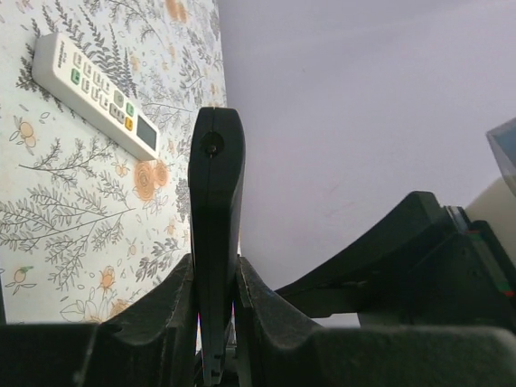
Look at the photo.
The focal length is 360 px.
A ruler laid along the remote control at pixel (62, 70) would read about 145mm.
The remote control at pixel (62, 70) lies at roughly 236mm from the camera.
